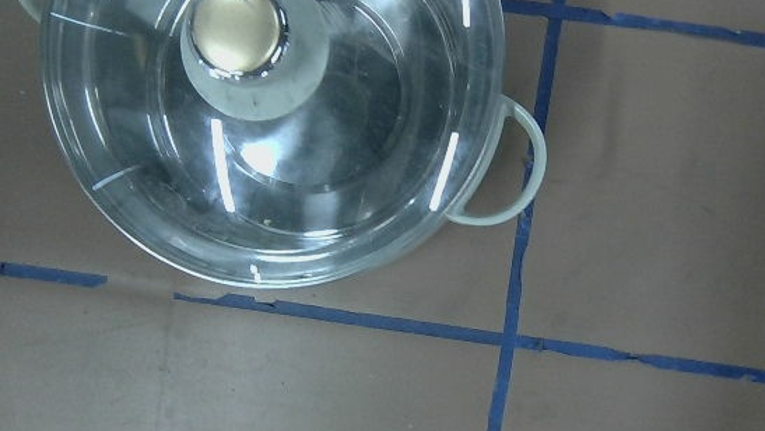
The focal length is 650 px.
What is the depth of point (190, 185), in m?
0.391
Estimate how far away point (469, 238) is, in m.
0.476
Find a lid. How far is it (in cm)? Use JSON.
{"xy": [274, 91], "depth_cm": 29.6}
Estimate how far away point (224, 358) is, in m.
0.486
